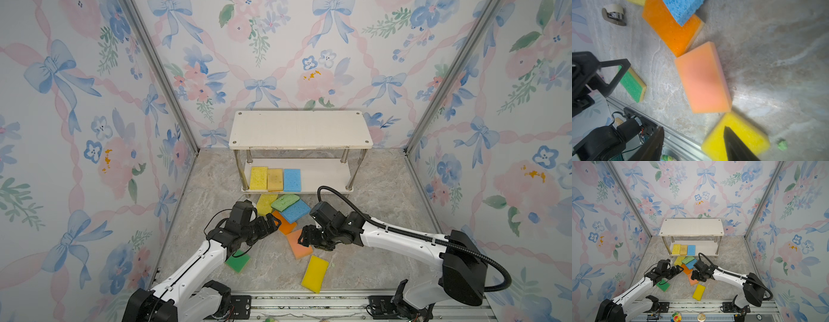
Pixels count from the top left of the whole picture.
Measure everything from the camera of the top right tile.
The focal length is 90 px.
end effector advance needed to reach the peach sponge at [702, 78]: 7cm
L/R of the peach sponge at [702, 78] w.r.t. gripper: right
